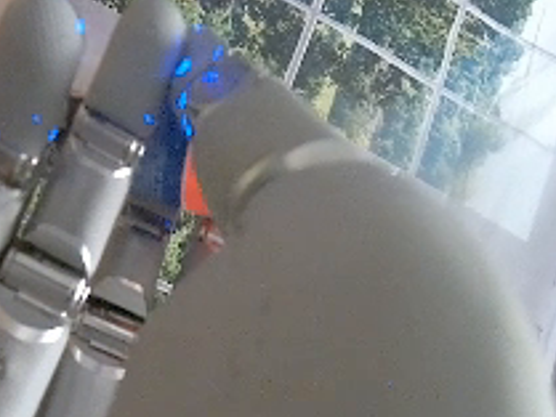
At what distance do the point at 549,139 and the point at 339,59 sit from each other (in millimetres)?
323

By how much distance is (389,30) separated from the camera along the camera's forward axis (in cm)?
88.4

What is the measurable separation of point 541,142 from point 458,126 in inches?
5.08

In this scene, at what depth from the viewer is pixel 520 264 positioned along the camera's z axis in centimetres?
87.6

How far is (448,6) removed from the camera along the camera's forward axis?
927 millimetres

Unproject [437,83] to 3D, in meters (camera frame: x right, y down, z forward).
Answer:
(0.204, -0.144, 0.891)

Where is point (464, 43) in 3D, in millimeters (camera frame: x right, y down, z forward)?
(242, -196, 922)

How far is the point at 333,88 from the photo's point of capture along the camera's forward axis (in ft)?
2.725

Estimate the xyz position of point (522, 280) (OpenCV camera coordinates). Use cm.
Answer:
(32.3, 9.9, 87.2)

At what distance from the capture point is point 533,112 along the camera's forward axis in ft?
3.071

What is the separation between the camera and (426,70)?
2.918 feet

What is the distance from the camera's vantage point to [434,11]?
3.009 ft

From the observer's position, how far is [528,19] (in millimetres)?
968

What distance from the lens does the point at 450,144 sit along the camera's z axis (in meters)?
0.877
